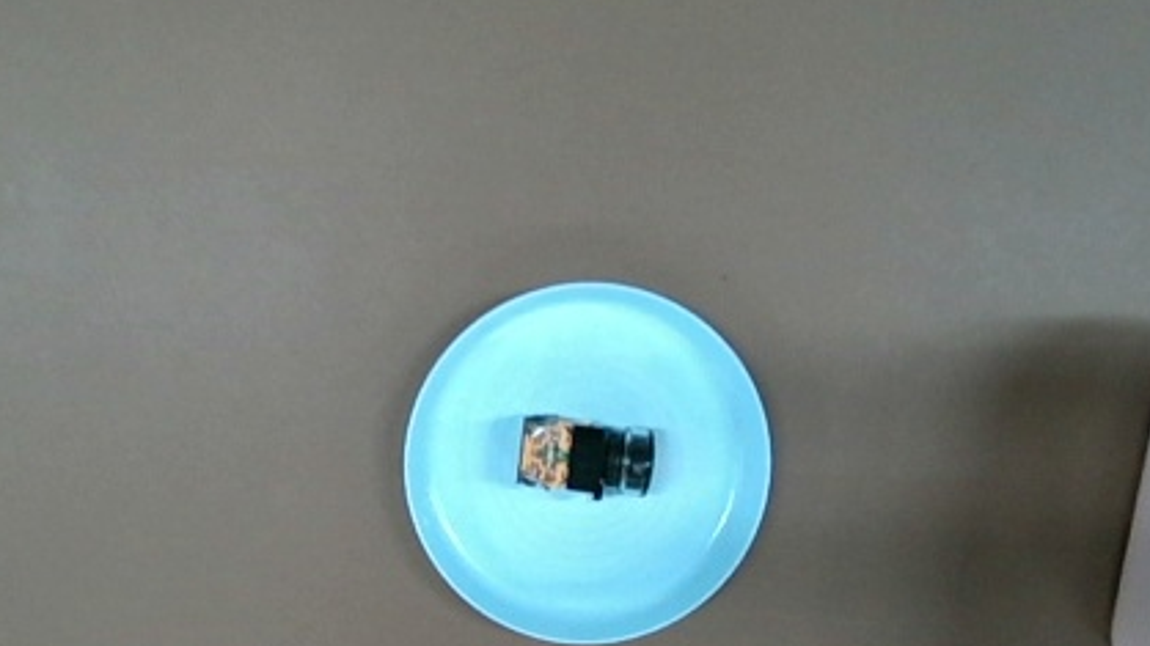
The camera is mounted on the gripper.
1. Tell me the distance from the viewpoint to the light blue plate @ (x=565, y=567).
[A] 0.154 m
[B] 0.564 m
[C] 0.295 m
[B] 0.564 m
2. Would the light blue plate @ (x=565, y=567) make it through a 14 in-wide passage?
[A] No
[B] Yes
[B] Yes
